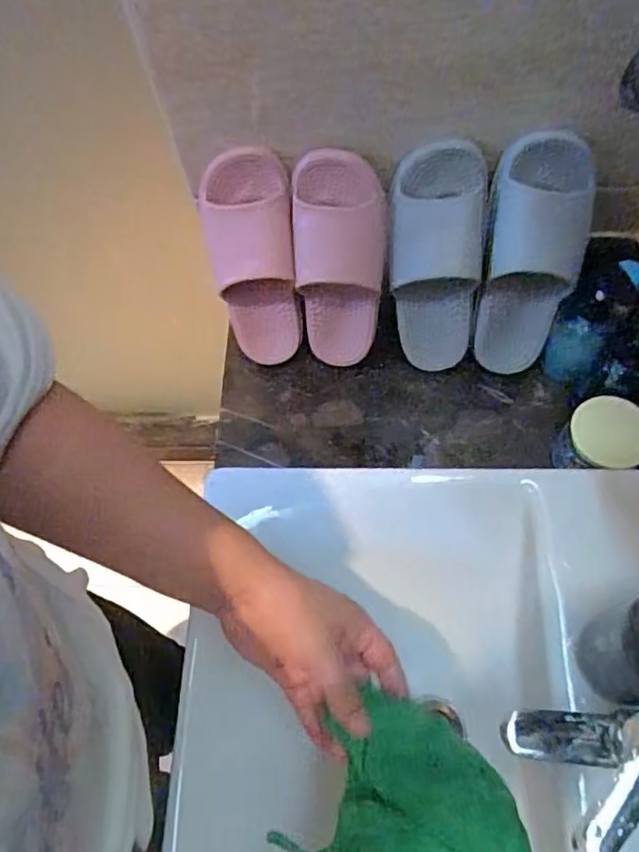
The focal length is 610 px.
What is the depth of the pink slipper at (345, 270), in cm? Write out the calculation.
Edge pixels: (338, 149), (338, 367)
Actual size across the line of sight ≈ 26.0 cm
Apparent size = 367 − 149 = 218 px
Distance from the camera = focal length × actual size ÷ apparent size = 610 × 26.0 ÷ 218 = 72.8 cm
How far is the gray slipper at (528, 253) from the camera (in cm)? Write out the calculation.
Edge pixels: (551, 130), (520, 372)
Actual size across the line of sight ≈ 28.2 cm
Apparent size = √((551 − 520)² + (372 − 130)²) = 244 px
Distance from the camera = focal length × actual size ÷ apparent size = 610 × 28.2 ÷ 244 = 70.5 cm
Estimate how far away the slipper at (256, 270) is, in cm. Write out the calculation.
Edge pixels: (241, 146), (261, 365)
Actual size across the line of sight ≈ 26.0 cm
Apparent size = √((261 − 241)² + (365 − 146)²) = 220 px
Distance from the camera = focal length × actual size ÷ apparent size = 610 × 26.0 ÷ 220 = 72.1 cm
